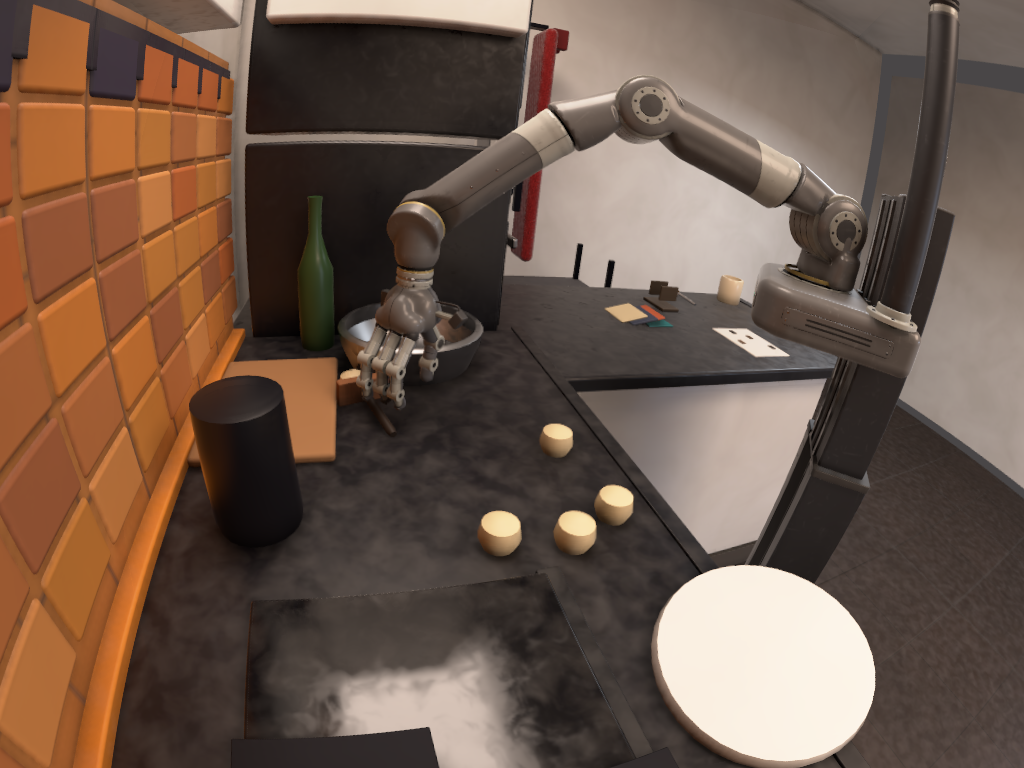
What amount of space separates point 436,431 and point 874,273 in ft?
2.708

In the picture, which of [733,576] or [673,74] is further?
[673,74]

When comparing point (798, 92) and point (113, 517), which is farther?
point (798, 92)

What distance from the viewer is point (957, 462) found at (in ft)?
8.730

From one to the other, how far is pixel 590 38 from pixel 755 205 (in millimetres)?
1538

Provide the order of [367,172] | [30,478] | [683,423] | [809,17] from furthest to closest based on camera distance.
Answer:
[809,17] > [683,423] > [367,172] > [30,478]

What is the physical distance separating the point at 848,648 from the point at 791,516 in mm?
442

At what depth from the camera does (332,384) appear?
0.913 m

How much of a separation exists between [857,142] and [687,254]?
6.079 ft

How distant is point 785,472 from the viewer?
1641 millimetres

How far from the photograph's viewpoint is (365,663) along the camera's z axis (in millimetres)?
423

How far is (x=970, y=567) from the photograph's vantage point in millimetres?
1717

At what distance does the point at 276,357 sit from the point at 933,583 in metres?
2.735

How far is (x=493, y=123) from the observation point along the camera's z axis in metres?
1.050

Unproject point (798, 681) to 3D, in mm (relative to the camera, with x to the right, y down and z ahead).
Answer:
(305, 316, 414)

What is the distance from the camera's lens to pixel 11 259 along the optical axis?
258 millimetres

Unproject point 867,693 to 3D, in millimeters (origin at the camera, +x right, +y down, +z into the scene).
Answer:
(388, 338, 384)

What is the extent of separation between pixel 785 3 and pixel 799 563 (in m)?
3.396

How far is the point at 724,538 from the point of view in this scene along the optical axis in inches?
67.13

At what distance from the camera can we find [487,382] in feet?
3.371

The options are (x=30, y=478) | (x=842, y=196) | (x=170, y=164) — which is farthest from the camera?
(x=842, y=196)

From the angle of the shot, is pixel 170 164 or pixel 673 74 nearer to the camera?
pixel 170 164

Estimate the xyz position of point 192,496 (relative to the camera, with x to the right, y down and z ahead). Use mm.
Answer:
(-453, 159, 608)
